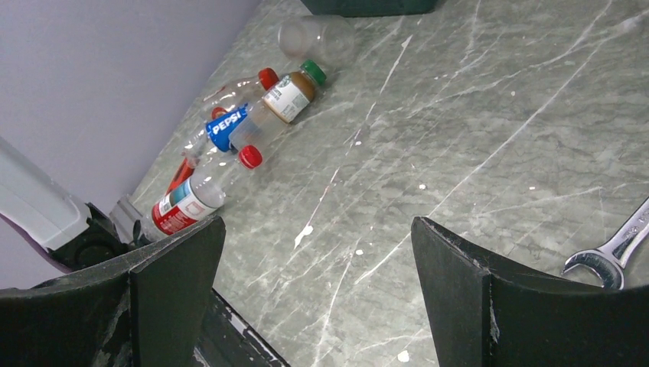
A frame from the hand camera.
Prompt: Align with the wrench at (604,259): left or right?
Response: Right

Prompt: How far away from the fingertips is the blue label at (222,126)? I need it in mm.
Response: 432 mm

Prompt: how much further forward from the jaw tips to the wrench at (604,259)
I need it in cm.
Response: 2.7 cm

